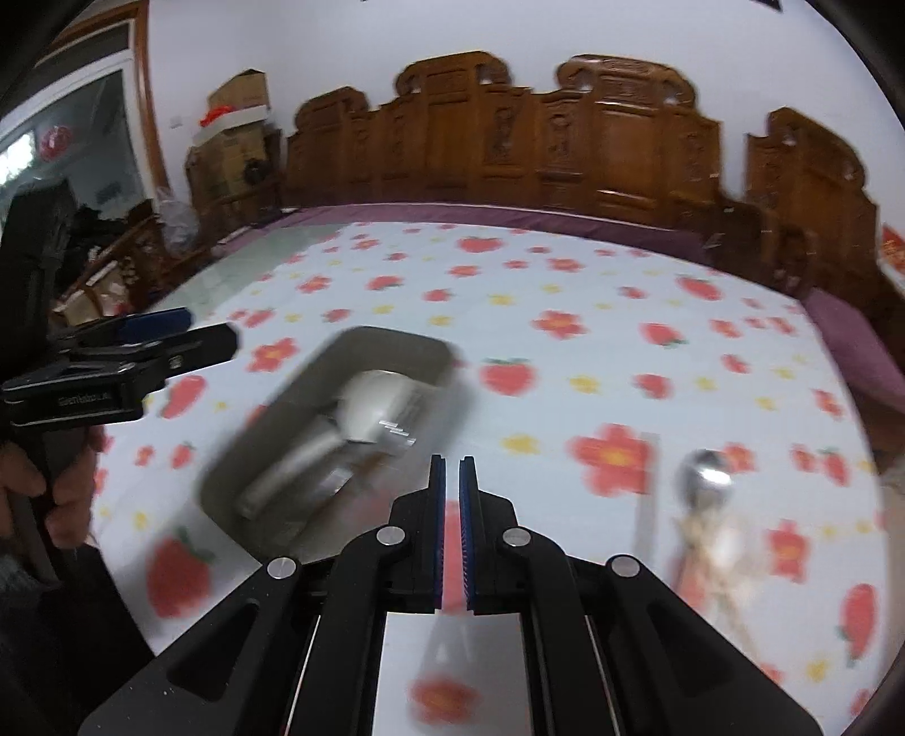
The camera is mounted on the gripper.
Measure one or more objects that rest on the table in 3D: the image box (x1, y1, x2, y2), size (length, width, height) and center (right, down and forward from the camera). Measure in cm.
- metal spoon: [682, 450, 732, 513], [4.9, 4.2, 2.0], [19.0, 8.1, 20.0] cm

